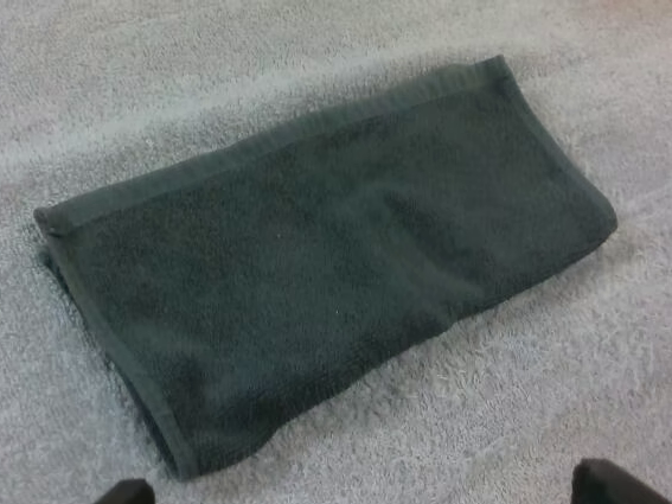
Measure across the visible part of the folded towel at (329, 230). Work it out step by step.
Physical size ≈ 13.0 cm
Endpoints: (270, 130), (401, 352)
Apparent size = √((401 - 270)² + (352 - 130)²) = 258 px
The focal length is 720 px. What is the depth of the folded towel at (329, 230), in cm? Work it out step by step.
Distance = focal length × physical size / apparent size = 720 × 13.0 / 258 = 36.3 cm
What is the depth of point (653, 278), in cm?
41.0
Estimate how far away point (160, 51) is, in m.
0.36
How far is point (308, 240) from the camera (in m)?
0.35
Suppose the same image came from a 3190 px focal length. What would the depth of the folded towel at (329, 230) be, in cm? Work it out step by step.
Distance = focal length × physical size / apparent size = 3190 × 13.0 / 258 = 160.7 cm
